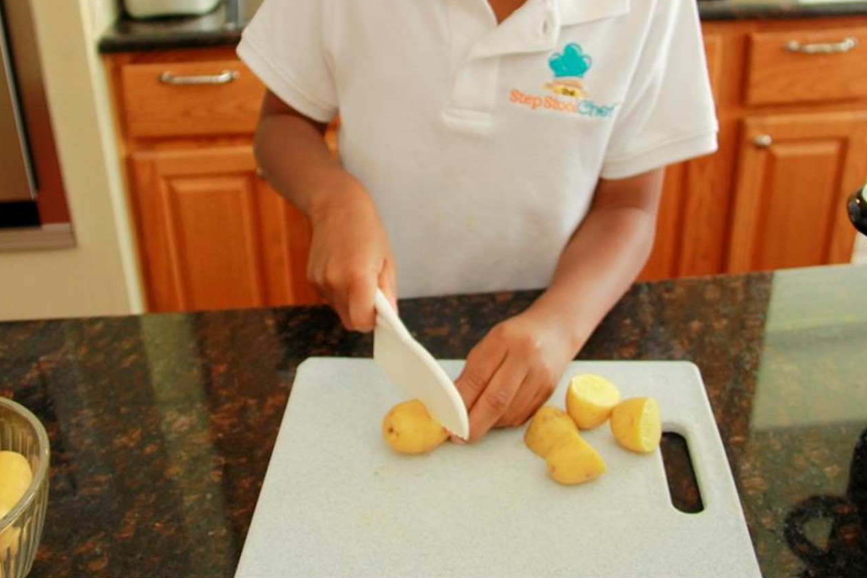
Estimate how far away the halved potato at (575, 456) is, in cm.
64.4
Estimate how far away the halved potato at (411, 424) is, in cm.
67.8
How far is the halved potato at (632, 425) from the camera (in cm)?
67.1
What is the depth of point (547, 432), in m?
0.680
